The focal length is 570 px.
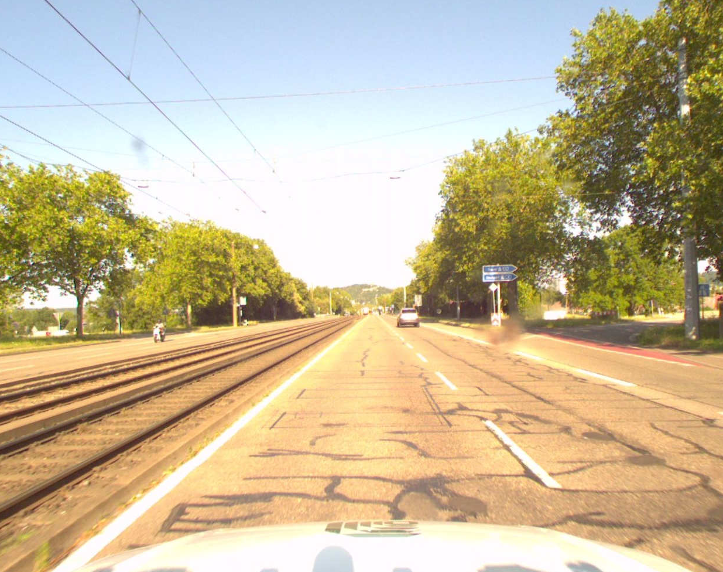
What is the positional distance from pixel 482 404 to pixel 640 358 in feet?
33.1

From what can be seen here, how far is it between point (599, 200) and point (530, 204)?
19.4 metres

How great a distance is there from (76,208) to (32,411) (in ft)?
117

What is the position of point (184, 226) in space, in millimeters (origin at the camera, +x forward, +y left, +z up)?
(74093, 22915, 7578)

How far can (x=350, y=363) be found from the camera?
1673cm

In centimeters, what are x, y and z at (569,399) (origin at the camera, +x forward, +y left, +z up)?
(938, -347, -187)

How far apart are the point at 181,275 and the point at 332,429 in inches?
2576

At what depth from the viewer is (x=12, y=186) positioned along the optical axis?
34944mm

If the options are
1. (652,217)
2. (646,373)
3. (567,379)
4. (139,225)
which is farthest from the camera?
(139,225)

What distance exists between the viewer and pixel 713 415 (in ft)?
25.4

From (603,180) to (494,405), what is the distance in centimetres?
2404

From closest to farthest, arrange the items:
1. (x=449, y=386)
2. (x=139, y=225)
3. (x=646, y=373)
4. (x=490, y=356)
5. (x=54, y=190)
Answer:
(x=449, y=386), (x=646, y=373), (x=490, y=356), (x=54, y=190), (x=139, y=225)

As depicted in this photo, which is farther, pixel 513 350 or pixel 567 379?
pixel 513 350

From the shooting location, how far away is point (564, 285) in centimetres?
5287

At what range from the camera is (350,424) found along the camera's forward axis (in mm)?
7653

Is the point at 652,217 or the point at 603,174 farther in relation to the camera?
the point at 652,217

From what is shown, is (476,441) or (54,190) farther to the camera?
(54,190)

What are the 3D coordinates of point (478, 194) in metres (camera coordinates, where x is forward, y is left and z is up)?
(47.41, -9.79, 7.50)

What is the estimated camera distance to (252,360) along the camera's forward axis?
20.7 metres

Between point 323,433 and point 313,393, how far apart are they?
11.6ft

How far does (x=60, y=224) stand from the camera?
1414 inches

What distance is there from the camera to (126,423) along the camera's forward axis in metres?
9.04

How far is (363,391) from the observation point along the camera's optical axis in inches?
420
